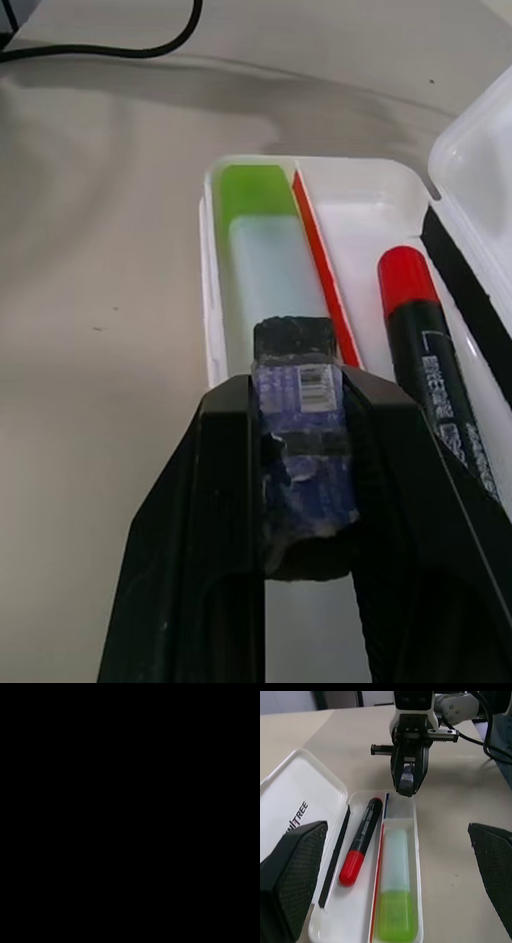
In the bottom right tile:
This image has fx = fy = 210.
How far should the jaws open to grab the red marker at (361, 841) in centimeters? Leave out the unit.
1.7
